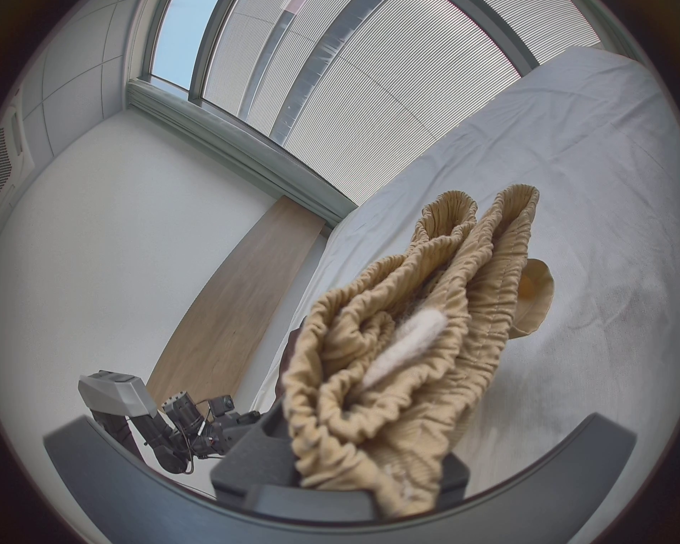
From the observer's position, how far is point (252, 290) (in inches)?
37.30

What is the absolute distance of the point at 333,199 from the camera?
1.23m

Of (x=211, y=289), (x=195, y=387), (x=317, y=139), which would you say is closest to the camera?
(x=195, y=387)

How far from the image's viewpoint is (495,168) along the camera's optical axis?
0.32 meters

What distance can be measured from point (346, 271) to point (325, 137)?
34.76 inches

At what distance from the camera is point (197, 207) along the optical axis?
972 millimetres

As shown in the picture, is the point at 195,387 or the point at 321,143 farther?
the point at 321,143

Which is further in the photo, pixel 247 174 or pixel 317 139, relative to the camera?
pixel 247 174

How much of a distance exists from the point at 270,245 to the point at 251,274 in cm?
23.2

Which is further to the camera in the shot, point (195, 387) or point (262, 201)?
point (262, 201)

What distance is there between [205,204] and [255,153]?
1.563ft

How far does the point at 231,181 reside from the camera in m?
1.18

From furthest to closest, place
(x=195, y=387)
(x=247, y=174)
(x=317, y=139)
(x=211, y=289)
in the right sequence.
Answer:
(x=247, y=174) > (x=317, y=139) > (x=211, y=289) > (x=195, y=387)

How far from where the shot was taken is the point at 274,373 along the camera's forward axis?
686 mm

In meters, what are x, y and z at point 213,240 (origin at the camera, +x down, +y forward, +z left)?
(-0.190, 0.971, 0.760)

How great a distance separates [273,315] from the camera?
3.151ft

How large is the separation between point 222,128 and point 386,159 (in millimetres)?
1116

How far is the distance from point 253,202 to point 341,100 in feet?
2.92

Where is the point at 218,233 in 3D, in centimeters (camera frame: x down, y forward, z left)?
(-23.9, 100.5, 74.8)

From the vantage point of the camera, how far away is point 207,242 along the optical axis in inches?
37.21

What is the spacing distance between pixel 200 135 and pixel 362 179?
49.02 inches

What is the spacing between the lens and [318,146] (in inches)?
41.62

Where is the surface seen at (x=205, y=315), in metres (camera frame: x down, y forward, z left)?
(0.212, 0.774, 0.664)
